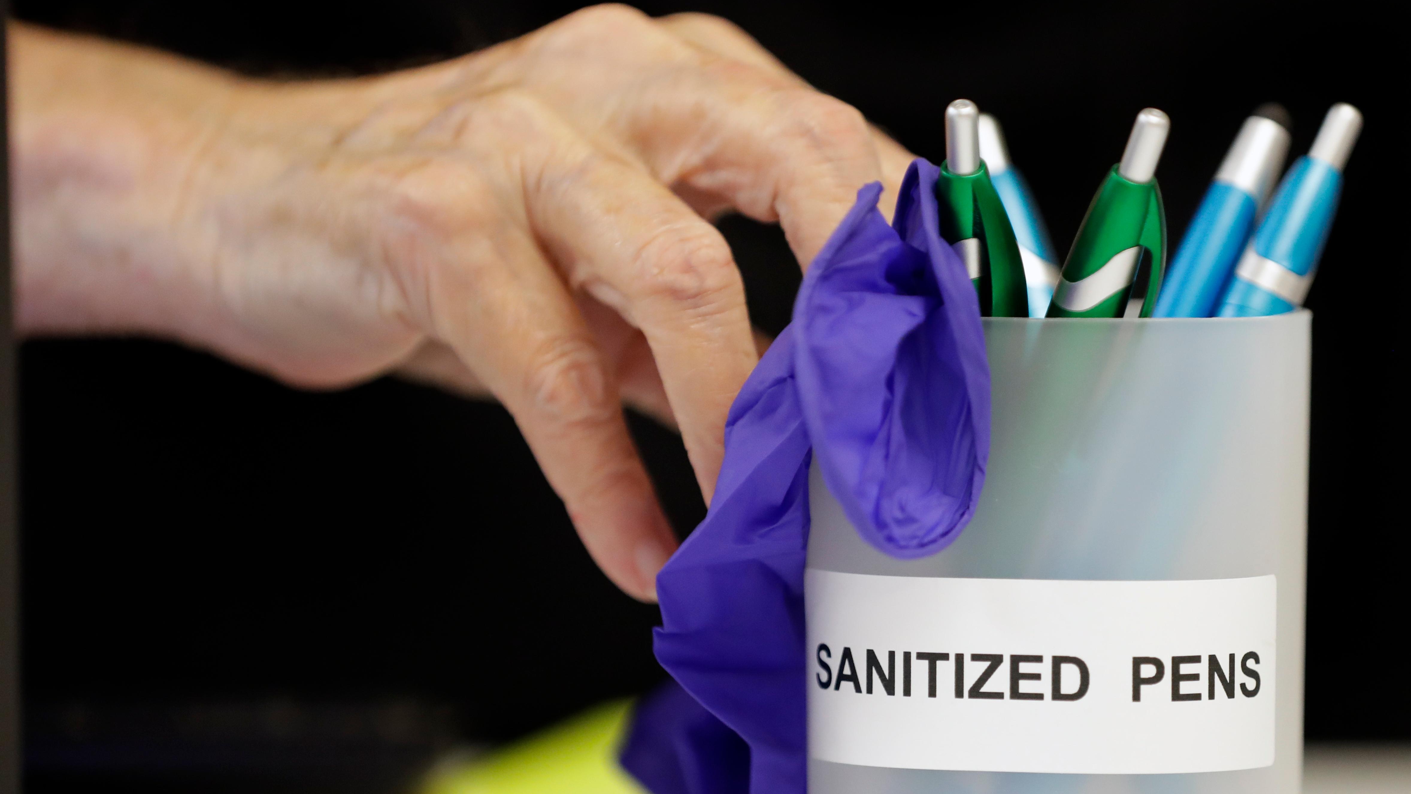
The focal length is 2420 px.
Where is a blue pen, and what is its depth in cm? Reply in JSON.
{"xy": [1226, 217], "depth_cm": 38.8}
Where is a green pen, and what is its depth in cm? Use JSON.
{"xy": [979, 219], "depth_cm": 36.7}
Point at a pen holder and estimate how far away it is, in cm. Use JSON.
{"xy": [1077, 689], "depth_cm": 36.1}
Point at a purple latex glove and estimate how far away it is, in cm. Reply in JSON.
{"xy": [752, 540], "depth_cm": 38.1}
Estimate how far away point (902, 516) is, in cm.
34.9
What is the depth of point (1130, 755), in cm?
36.1
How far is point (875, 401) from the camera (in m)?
0.351
